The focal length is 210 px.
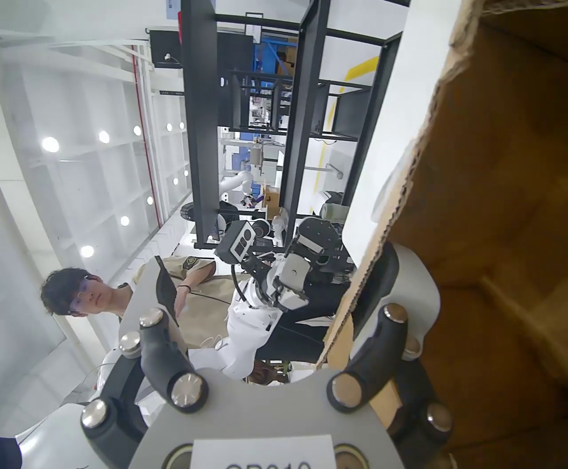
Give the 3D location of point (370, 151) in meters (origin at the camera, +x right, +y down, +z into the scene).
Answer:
(0.237, -0.204, 0.539)

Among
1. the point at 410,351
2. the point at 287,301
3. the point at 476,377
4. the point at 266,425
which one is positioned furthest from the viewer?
the point at 287,301

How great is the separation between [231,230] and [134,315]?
25.9cm

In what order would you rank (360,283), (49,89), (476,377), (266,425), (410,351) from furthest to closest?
(49,89) → (476,377) → (360,283) → (410,351) → (266,425)

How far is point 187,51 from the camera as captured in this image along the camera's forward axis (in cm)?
49.2

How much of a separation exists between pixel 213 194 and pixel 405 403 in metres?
0.850

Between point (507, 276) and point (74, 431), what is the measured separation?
0.633 m

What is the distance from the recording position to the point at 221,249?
1.054 ft

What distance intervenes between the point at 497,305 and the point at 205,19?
33.53 inches

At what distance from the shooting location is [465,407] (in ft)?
0.508

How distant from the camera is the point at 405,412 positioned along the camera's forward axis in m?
0.066

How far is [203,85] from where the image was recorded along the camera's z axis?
611 millimetres

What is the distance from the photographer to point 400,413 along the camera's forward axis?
67 millimetres

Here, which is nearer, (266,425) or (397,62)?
(266,425)

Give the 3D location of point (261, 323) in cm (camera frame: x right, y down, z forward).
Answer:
(-3.3, 18.5, 43.1)

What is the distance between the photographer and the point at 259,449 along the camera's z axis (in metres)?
0.047

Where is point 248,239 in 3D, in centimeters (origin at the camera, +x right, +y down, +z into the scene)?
(-4.7, 1.4, 34.3)

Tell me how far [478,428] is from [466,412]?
1.3 centimetres

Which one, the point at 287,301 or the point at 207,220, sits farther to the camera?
the point at 207,220

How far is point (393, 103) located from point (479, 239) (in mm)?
387

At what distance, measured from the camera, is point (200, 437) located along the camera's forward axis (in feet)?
0.160

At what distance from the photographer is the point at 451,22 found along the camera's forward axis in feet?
0.950
